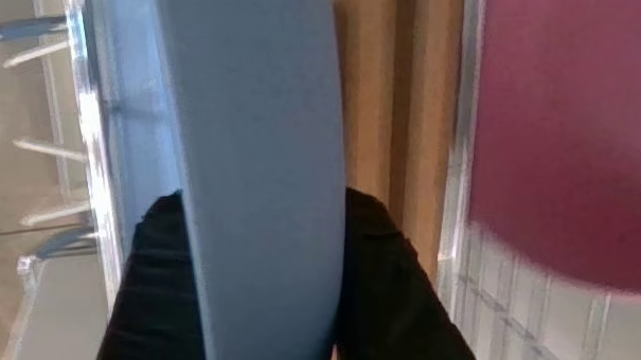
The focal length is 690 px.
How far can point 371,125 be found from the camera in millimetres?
184

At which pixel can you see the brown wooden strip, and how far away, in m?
(409,15), 0.179 m

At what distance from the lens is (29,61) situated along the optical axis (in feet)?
2.223

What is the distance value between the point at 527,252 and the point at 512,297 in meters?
0.379

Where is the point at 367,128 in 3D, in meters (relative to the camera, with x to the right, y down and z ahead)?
(0.011, -0.013, 0.185)

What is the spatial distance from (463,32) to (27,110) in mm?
615

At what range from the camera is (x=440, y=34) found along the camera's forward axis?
0.176 m

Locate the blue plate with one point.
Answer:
(246, 122)

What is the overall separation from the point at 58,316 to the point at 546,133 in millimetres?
190

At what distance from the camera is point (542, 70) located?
22.0 cm

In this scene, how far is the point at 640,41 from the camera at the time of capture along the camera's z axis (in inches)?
8.18

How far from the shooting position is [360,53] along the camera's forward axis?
178 millimetres

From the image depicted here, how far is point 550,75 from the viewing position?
0.219 metres

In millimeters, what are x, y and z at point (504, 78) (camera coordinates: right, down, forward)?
(53, -29, 223)

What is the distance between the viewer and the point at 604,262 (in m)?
0.187

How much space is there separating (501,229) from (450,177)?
2.6 centimetres
